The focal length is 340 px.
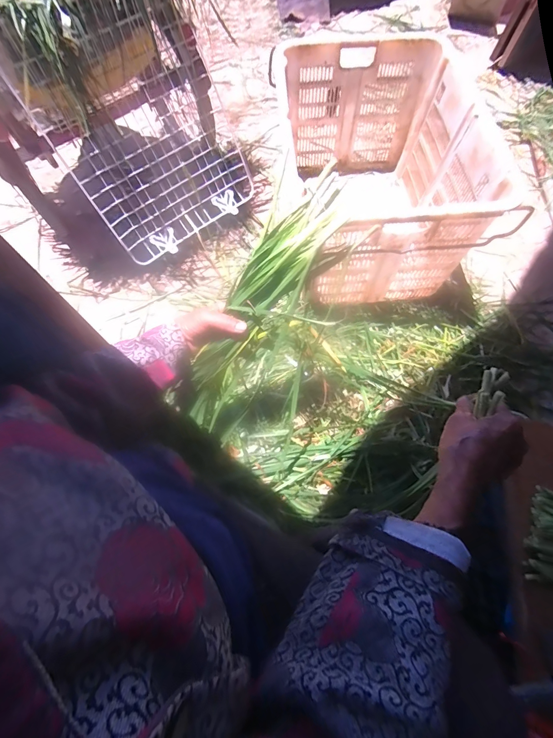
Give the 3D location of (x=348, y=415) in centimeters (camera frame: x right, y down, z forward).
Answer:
(13.9, 9.1, 65.4)

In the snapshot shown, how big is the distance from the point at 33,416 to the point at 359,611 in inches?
11.60

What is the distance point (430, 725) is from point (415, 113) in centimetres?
140.6

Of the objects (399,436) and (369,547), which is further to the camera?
(399,436)

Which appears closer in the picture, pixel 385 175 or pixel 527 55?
pixel 385 175

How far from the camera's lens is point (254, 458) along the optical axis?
24.02 inches

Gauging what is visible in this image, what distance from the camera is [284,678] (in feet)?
0.806

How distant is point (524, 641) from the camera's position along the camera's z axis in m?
0.458

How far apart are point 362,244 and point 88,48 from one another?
0.705 m

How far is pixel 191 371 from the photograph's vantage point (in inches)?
20.03

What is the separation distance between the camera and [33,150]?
2.825ft

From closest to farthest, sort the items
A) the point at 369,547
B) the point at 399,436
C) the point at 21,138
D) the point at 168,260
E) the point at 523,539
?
the point at 369,547 → the point at 523,539 → the point at 399,436 → the point at 21,138 → the point at 168,260

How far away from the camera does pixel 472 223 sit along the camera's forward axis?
2.377 ft

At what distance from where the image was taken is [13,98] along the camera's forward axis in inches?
28.22

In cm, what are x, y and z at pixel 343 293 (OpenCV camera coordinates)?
(19.2, -21.7, 96.3)

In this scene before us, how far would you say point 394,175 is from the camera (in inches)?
49.18

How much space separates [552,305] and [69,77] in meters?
1.421

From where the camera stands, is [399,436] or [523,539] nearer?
[523,539]

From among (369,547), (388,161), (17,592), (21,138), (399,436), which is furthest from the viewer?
(388,161)

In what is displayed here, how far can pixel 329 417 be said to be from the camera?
0.653 meters

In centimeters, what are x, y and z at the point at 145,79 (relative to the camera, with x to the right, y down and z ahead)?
(-33.8, -74.7, 87.0)

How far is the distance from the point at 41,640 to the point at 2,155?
1.059m

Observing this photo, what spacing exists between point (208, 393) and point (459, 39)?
7.729ft
